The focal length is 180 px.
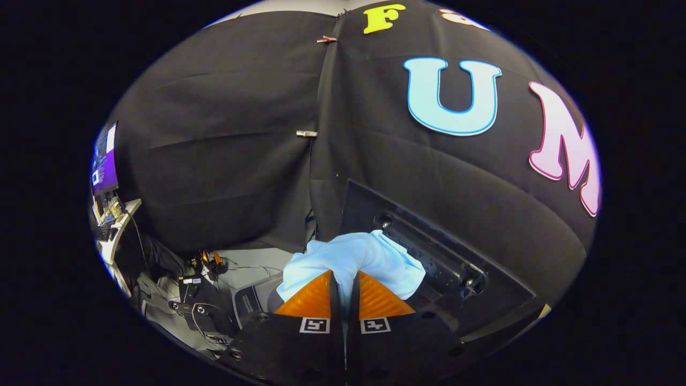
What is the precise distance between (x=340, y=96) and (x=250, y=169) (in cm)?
57.8

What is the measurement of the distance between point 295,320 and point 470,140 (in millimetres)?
520

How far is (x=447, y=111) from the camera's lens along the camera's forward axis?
0.38 metres

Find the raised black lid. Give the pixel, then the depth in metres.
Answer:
(429, 252), 0.224 metres

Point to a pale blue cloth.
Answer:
[356, 260]

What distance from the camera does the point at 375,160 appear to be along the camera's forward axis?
650 millimetres

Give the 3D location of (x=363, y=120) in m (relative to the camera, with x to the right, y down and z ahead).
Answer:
(0.064, -0.365, 0.638)

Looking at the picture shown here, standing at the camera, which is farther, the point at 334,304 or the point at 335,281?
the point at 335,281

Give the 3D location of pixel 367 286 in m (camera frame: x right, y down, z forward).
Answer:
(0.015, 0.072, 0.113)

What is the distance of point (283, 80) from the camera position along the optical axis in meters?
0.59

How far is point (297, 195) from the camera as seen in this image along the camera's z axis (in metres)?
0.93

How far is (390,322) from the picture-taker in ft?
0.21

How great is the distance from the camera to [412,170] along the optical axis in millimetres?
538

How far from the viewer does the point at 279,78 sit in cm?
57.3

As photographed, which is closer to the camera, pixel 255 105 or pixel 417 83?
pixel 417 83

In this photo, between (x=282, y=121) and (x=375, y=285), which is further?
(x=282, y=121)

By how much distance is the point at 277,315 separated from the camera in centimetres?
6.6

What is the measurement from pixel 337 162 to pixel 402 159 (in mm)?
349

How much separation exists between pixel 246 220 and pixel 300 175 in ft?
1.34
